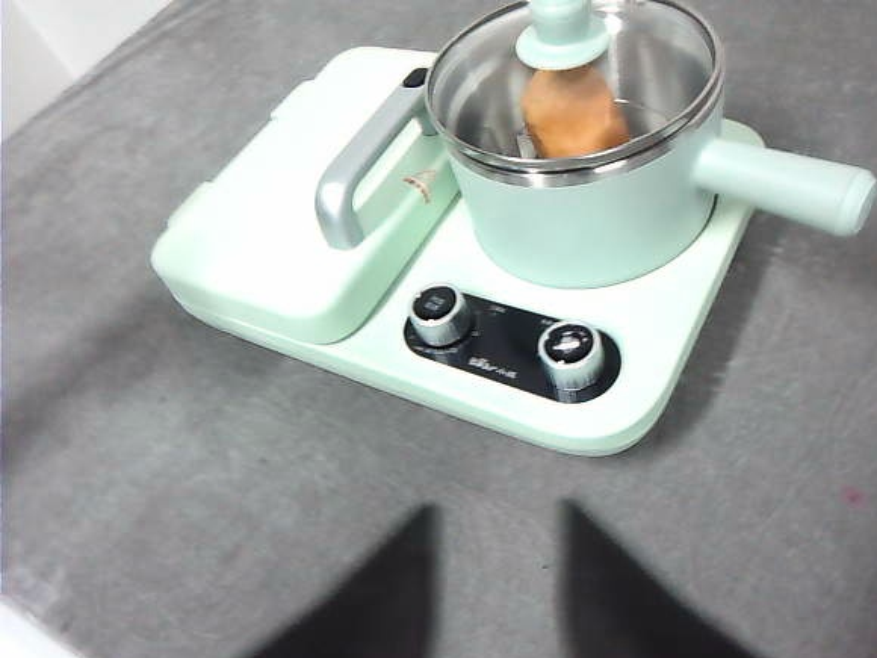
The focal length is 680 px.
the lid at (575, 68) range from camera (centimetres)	35
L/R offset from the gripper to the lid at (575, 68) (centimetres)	4 to the right
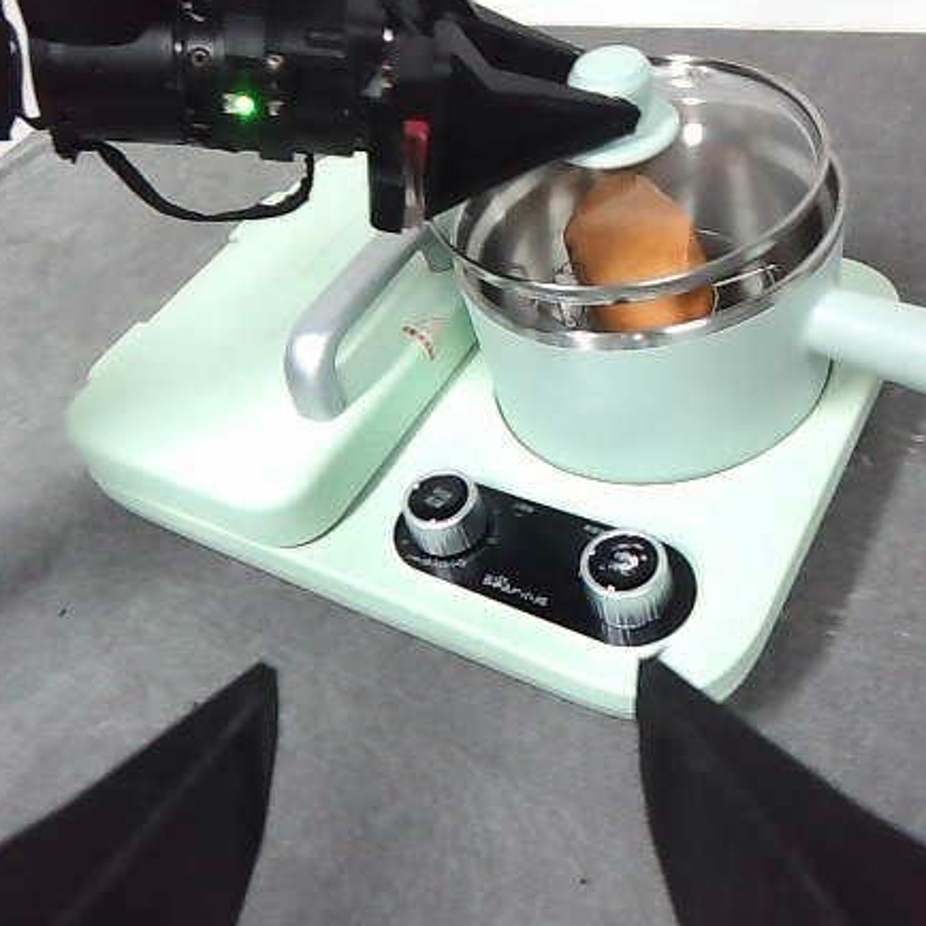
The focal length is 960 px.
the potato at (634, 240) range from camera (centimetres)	38
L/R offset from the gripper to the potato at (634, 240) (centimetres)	7 to the right
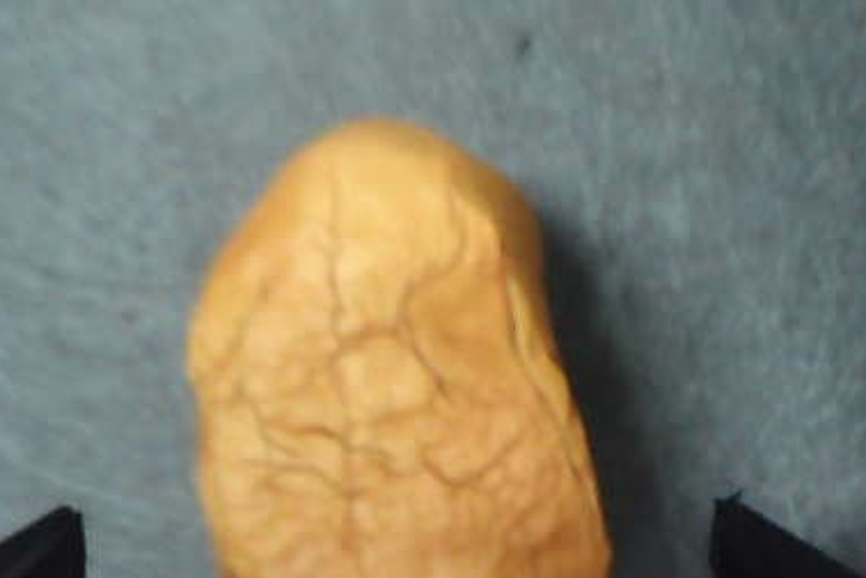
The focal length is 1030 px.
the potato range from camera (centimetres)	12
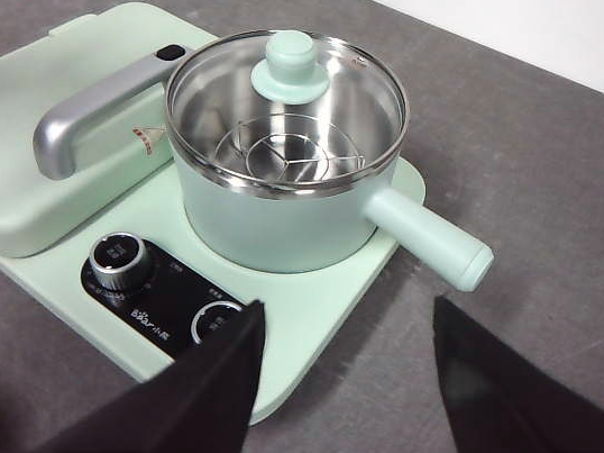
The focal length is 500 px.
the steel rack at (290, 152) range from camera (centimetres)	38
